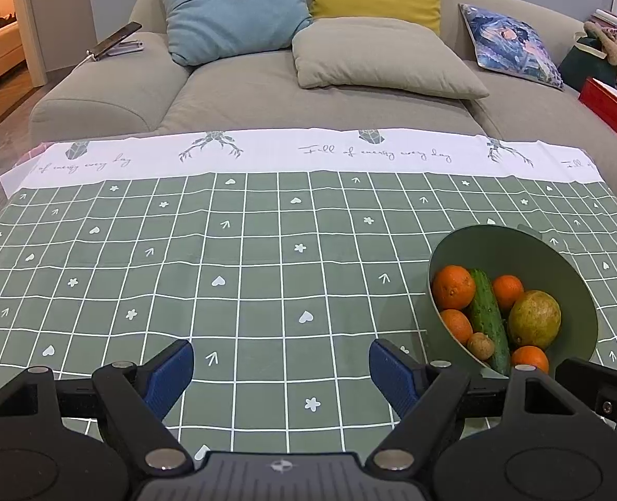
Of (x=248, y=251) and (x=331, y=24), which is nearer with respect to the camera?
(x=248, y=251)

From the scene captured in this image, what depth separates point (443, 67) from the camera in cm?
79.2

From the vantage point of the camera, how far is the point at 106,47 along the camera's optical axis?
0.813 m

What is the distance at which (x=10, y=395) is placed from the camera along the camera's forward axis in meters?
0.068

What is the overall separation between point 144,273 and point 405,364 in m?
0.377

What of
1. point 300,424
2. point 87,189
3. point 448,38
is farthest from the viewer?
point 448,38

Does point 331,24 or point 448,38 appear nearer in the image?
point 331,24

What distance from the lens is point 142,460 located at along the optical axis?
5.5 cm

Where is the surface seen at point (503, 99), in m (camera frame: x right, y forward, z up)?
(0.520, 0.877, 0.395)

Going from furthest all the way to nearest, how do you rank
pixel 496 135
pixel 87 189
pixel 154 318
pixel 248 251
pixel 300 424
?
pixel 496 135 > pixel 87 189 > pixel 248 251 > pixel 154 318 > pixel 300 424

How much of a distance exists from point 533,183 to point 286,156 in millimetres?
442

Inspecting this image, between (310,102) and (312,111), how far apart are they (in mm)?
37

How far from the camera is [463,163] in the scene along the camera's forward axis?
0.635m

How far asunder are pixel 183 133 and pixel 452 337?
0.586 m

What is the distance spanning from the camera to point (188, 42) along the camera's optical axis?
3.077 feet

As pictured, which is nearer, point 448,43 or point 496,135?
point 496,135

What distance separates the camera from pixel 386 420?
316mm

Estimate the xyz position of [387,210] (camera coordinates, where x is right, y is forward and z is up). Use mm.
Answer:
(108, 526, 55)

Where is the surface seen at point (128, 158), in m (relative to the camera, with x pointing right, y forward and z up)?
(-0.310, 0.611, 0.161)

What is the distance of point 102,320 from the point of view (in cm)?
37.3

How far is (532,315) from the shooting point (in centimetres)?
33.5

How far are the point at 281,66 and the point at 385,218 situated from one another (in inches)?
23.56

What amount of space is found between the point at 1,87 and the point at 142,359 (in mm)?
3412
